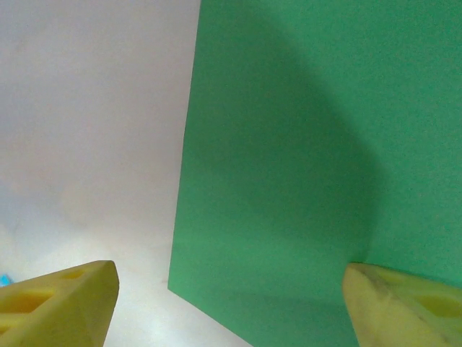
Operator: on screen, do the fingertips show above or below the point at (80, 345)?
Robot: Above
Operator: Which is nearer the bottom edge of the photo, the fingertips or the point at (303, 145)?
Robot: The fingertips
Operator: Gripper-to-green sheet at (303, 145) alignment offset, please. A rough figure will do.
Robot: Right by 2 cm and up by 4 cm
